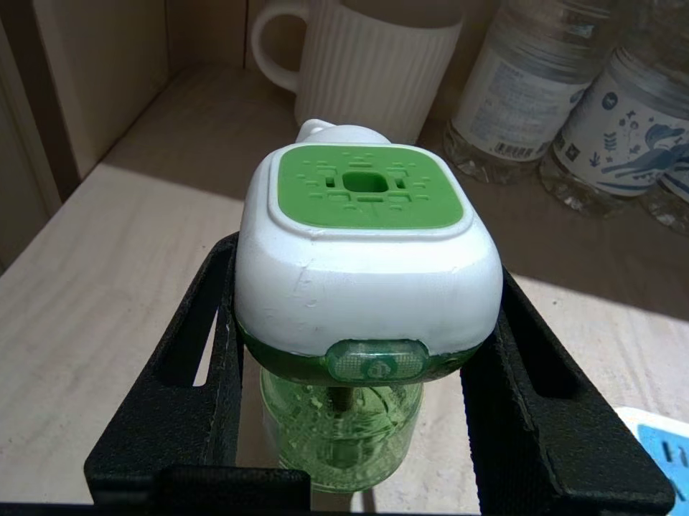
Tell me the distance between the camera and point x=163, y=102. (in cm)
32.5
What's the depth to point x=99, y=188? (in cm)
25.8
For this photo, is point x=337, y=26 or point x=654, y=175 closer to the camera?
point x=337, y=26
distance from camera to point x=35, y=56? (in cm)
20.6
Say the depth of point x=575, y=85. (in cm)
28.1
What's the distance from my viewpoint to point x=626, y=231? (in cm)
33.3
